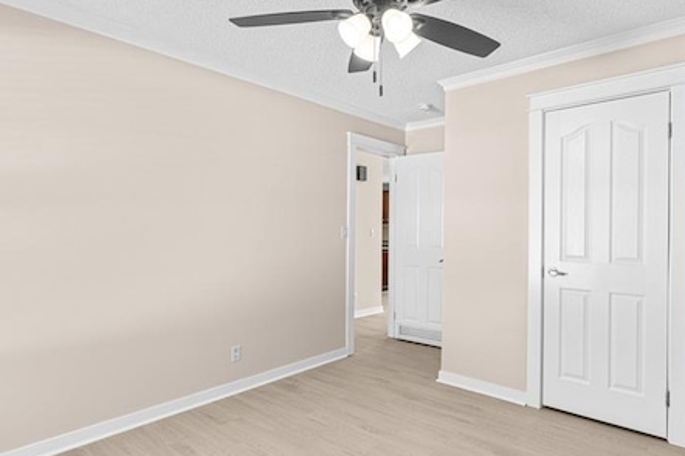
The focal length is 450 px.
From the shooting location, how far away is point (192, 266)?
328 centimetres

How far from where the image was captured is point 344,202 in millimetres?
4401

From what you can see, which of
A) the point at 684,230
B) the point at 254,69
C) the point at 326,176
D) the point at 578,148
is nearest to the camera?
the point at 684,230

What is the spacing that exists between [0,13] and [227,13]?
3.68ft

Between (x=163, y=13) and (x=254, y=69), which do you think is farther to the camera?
(x=254, y=69)

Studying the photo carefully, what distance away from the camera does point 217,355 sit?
3.41 metres

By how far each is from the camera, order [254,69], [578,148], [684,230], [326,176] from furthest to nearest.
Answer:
[326,176] > [254,69] > [578,148] > [684,230]

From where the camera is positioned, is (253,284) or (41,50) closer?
(41,50)

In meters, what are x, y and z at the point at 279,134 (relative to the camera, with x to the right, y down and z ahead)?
(-0.51, -0.79, 3.85)

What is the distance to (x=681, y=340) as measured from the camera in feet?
7.94

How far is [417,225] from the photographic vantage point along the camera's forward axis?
4976mm

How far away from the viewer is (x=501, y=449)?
250cm

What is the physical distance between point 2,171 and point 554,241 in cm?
329

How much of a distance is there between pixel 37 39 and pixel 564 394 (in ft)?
12.7

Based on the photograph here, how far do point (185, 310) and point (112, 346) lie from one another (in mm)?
492

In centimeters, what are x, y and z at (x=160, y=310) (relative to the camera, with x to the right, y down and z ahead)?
(-120, 56, 311)

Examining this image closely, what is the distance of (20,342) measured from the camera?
100 inches

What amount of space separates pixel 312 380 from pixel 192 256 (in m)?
1.41

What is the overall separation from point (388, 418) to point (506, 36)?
2.62 meters

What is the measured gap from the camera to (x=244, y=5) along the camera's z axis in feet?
8.33

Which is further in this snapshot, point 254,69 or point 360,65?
point 254,69

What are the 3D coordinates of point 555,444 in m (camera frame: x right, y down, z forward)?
(1.27, 1.29, 2.52)

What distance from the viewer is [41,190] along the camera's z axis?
8.60 feet
